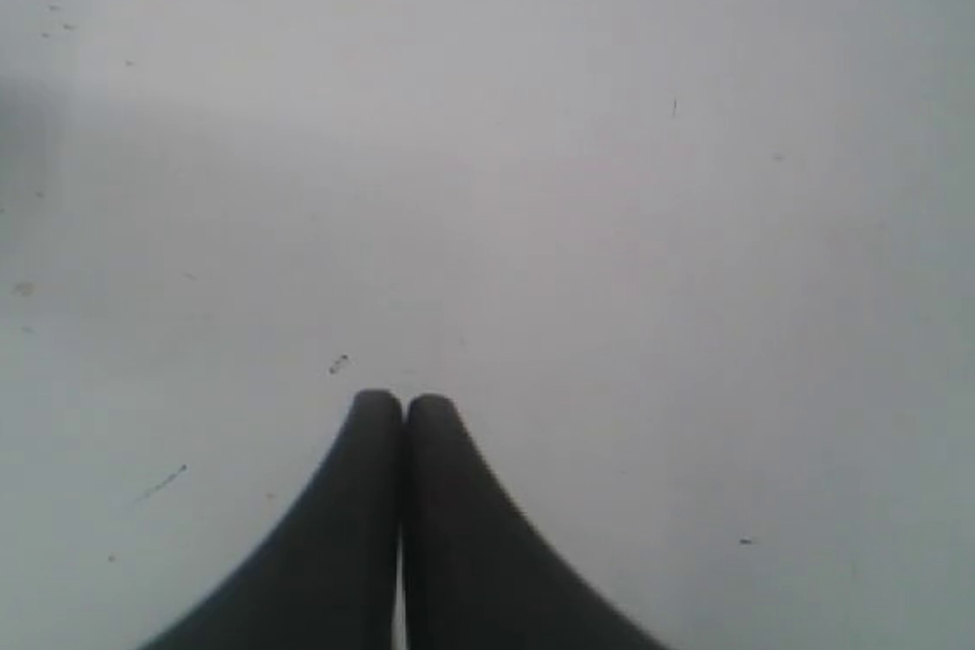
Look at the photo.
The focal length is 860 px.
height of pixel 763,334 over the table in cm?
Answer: Its height is 0.0 centimetres.
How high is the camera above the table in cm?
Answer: It's 29.4 centimetres up.
